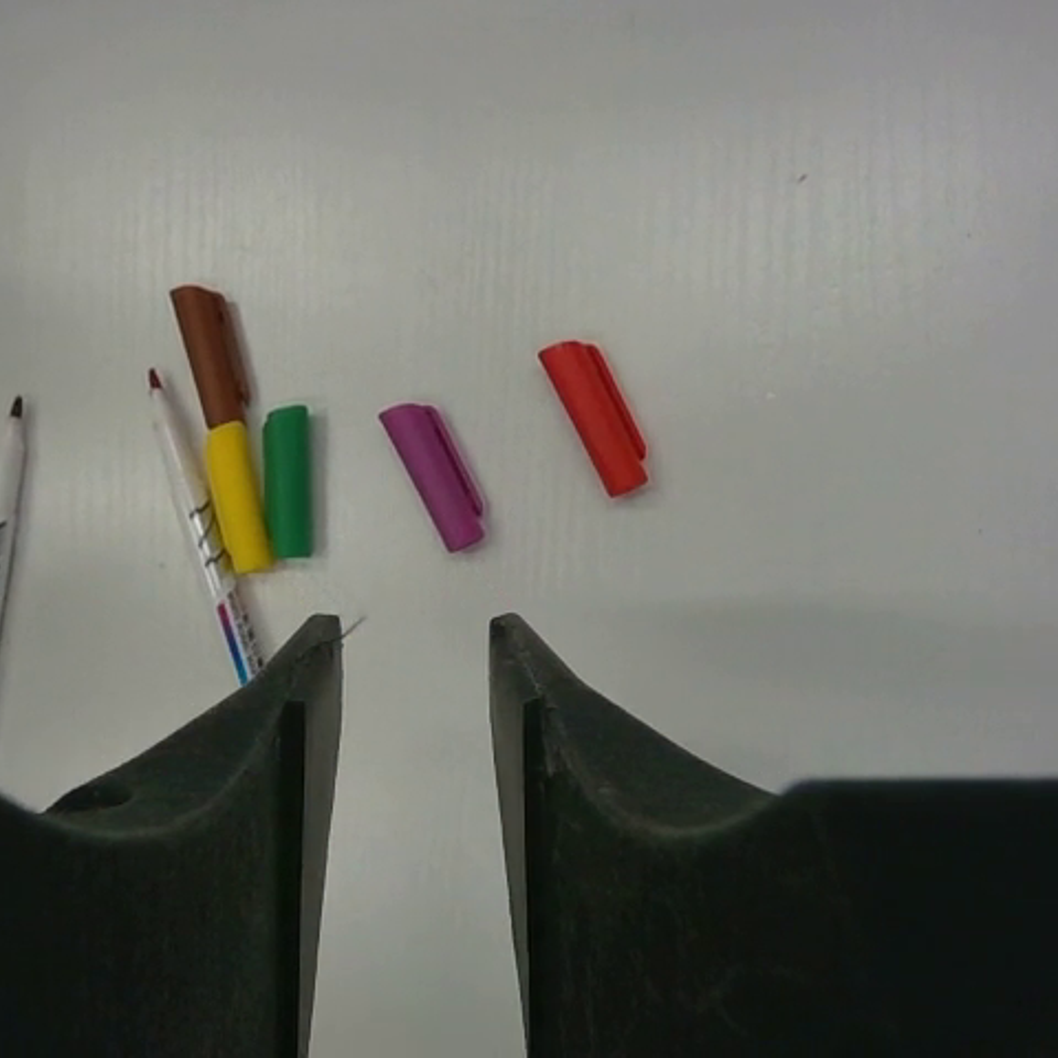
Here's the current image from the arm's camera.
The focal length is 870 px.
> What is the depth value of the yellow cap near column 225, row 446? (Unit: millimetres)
The camera is 241 mm from the yellow cap near column 225, row 446.
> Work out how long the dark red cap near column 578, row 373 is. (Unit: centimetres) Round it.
I'd put the dark red cap near column 578, row 373 at 4 cm.
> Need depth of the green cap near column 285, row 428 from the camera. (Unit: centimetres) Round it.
Estimated at 24 cm.
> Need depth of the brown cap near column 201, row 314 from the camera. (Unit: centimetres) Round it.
Looks like 24 cm.
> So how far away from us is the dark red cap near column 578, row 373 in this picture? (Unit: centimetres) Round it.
22 cm, roughly.
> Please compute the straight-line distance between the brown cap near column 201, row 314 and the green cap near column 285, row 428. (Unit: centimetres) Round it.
Close to 4 cm.
